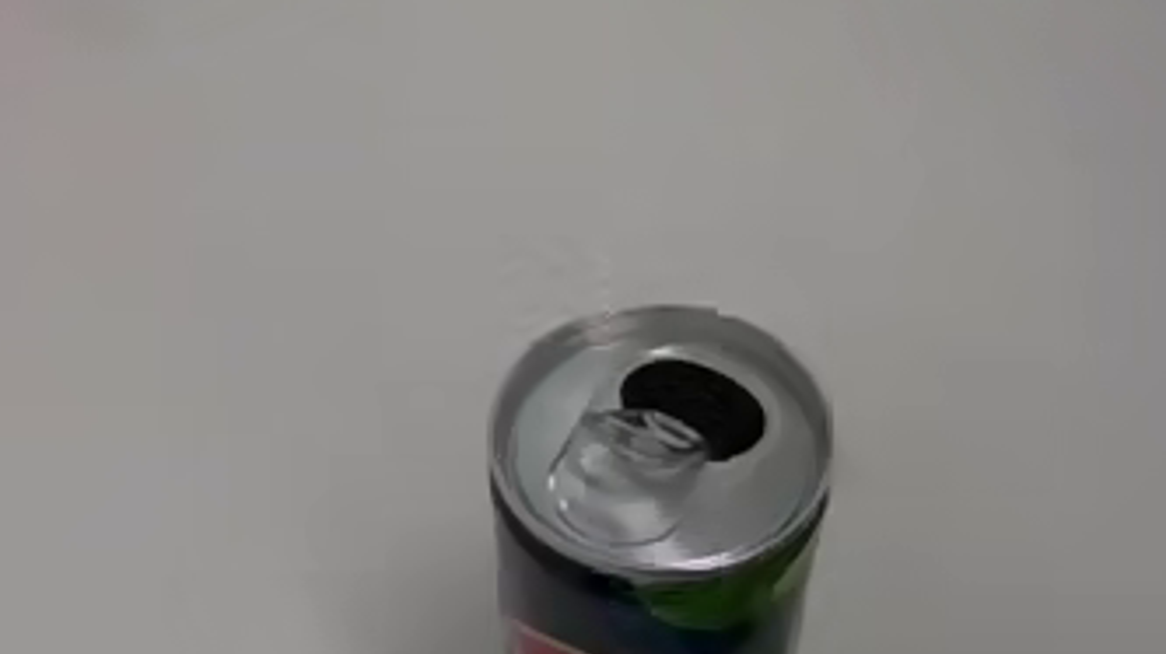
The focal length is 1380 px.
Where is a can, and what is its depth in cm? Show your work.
Pixel: (656, 522)
Opposite edges: (502, 587), (803, 587)
Apparent size = 803 - 502 = 301 px
Real size ~ 4.7 cm
Distance = focal length * real size / apparent size = 1380 * 4.7 / 301 = 21.5 cm
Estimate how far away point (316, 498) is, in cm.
32.8
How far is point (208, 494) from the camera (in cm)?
33.0
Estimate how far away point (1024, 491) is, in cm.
32.3
